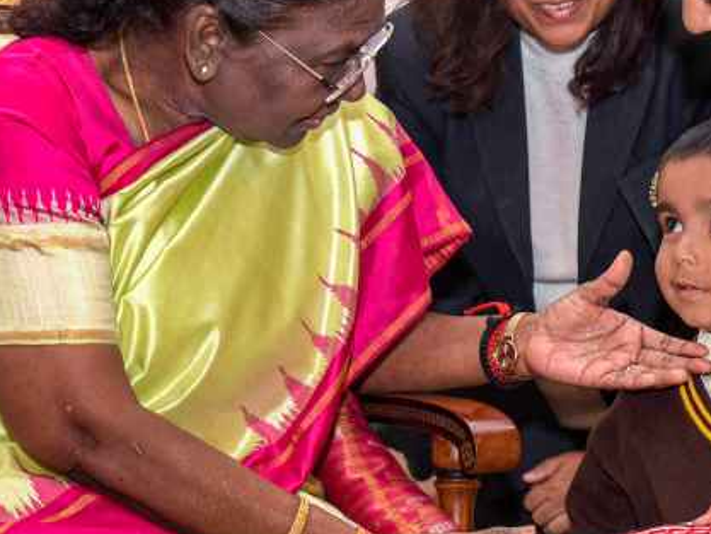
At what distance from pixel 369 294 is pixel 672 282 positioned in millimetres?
417

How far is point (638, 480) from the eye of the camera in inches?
97.2

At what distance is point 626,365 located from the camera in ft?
8.17

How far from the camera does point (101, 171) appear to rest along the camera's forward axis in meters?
2.37

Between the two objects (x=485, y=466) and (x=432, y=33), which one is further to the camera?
(x=432, y=33)

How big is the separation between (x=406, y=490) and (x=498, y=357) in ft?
0.71

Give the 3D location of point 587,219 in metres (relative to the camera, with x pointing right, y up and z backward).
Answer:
(0.37, 0.08, -3.11)

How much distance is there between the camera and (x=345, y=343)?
2.50 meters

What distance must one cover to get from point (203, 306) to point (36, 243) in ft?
0.96

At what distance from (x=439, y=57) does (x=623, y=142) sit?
0.33m

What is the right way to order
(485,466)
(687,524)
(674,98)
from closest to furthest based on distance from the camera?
(687,524), (485,466), (674,98)

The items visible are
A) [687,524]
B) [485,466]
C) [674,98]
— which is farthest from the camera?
[674,98]

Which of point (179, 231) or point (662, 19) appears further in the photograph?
point (662, 19)

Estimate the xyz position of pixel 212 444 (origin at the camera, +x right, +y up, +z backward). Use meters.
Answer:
(-0.17, -0.21, -2.37)

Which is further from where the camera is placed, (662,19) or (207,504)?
(662,19)

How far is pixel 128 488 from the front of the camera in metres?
2.21

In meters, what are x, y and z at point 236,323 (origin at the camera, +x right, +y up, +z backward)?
(-0.15, -0.07, -2.43)

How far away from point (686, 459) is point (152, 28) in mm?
843

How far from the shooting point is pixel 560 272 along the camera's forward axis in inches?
123

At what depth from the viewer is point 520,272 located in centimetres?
312

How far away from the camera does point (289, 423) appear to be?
2424 mm

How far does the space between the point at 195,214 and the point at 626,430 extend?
0.61 meters

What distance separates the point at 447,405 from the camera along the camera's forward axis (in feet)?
8.72
